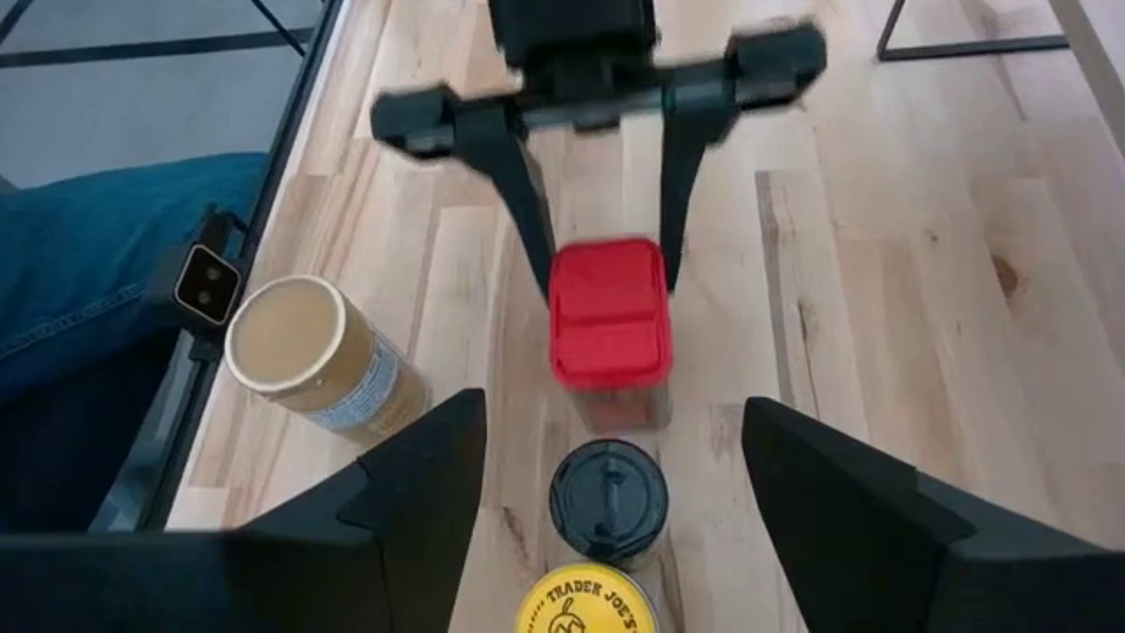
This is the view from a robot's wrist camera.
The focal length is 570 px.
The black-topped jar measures 4 centimetres across.
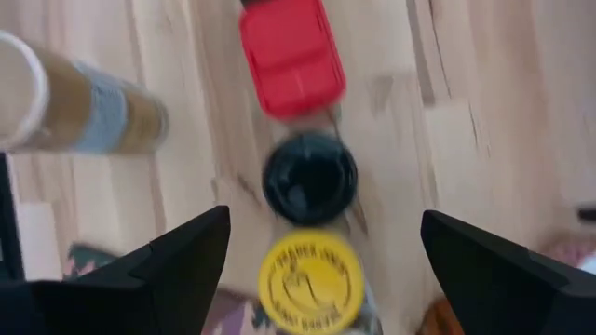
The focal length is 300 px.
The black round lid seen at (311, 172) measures 4 centimetres across.
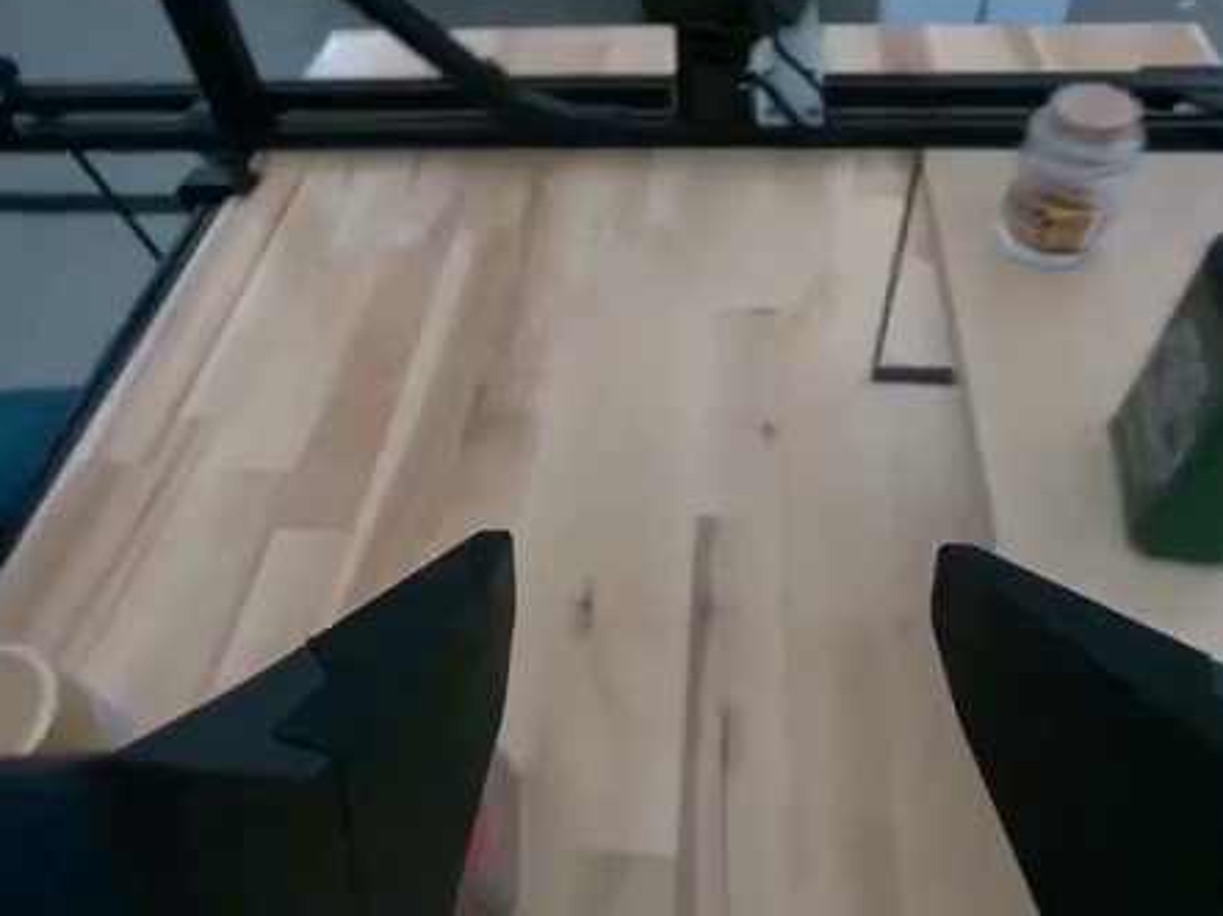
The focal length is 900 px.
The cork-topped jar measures 4 centimetres across.
